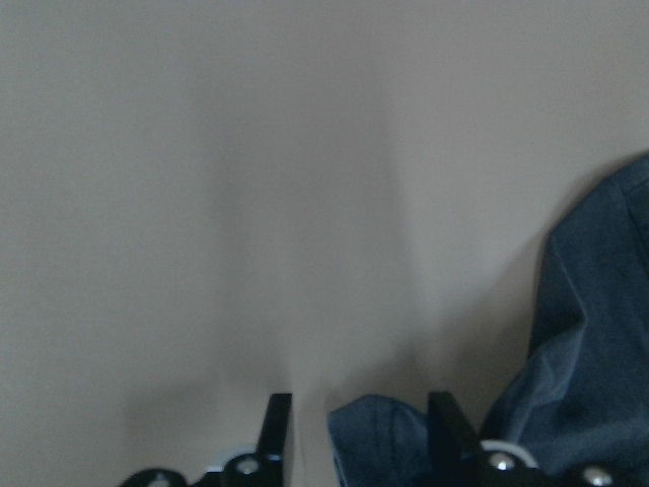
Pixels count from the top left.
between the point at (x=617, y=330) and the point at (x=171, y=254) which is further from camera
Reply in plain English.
The point at (x=617, y=330) is more distant.
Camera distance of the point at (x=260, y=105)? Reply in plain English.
The depth is 0.19 m.
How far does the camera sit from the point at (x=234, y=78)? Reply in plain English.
0.18 m, roughly.
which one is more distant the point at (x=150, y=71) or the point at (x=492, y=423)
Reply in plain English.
The point at (x=492, y=423), by depth.
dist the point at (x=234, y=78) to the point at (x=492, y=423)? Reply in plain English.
They're about 0.18 m apart.
